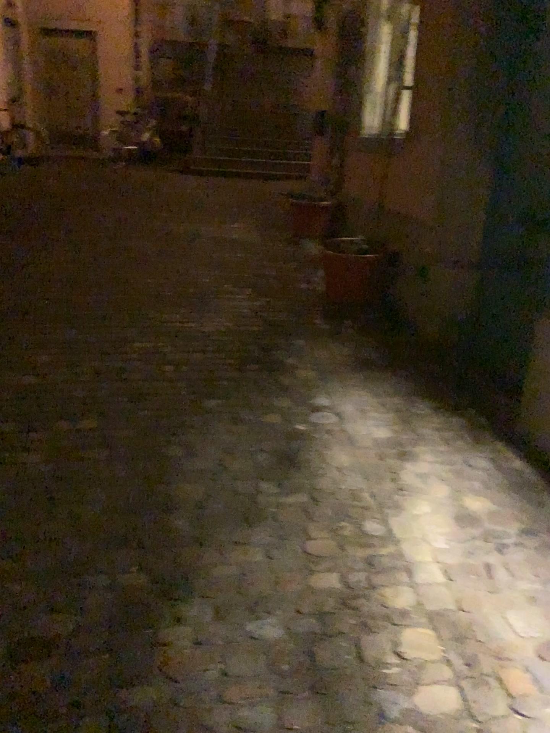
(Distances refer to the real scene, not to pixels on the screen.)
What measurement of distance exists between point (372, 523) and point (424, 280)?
77.7 inches

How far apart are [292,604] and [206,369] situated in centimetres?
166

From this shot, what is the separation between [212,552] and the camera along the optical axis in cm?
192

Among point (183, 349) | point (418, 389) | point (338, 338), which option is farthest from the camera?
point (338, 338)

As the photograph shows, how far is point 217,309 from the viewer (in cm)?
408

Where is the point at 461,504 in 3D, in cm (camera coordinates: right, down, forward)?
(67, 52, 217)

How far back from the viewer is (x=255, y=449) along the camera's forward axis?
2.49m

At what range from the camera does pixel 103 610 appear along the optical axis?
5.56ft

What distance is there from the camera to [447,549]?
1944 millimetres

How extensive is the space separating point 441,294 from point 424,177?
0.77 meters

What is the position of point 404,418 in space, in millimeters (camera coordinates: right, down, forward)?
(590, 271, 2760)

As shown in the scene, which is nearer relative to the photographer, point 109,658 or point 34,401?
point 109,658

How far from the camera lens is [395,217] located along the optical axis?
4.22 metres

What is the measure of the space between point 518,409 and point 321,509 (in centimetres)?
123

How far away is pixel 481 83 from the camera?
3242 millimetres

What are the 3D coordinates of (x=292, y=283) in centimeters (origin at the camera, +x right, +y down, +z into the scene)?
(14, -58, 468)

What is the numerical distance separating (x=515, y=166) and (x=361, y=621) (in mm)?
2319

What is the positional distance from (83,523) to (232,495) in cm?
52

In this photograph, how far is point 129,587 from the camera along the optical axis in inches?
70.0

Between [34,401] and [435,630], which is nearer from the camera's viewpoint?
[435,630]

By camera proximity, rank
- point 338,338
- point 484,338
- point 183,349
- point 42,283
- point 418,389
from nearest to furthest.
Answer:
point 418,389
point 484,338
point 183,349
point 338,338
point 42,283

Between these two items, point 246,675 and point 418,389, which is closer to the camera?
point 246,675

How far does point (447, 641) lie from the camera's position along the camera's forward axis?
162 centimetres
